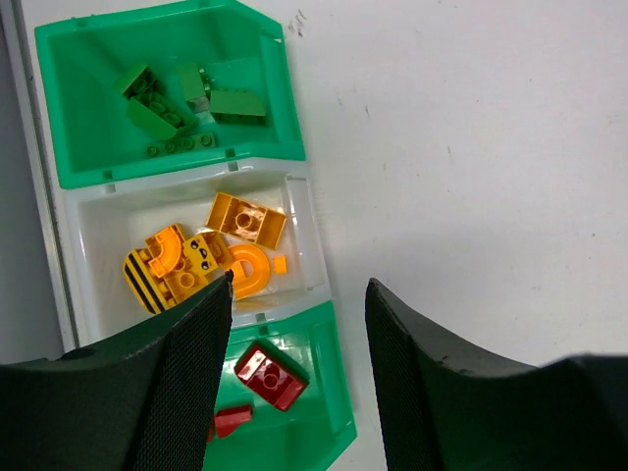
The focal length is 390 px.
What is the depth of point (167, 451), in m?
0.085
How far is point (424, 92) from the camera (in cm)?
36.3
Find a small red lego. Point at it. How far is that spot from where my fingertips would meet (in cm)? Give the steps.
Where the fingertips would meet: pixel (297, 283), depth ≈ 14.9 cm
Small red lego: pixel (260, 370), depth ≈ 33.3 cm
Forward = object depth - fingertip depth = 33.3 - 14.9 = 18.4 cm
Right of the fingertips ≈ -3.9 cm
Down from the fingertips ≈ 9.8 cm
Straight-line distance = sqrt(forward^2 + right^2 + down^2) = sqrt(18.4^2 + (-3.9)^2 + 9.8^2) = 21.2 cm
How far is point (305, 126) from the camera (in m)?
0.358
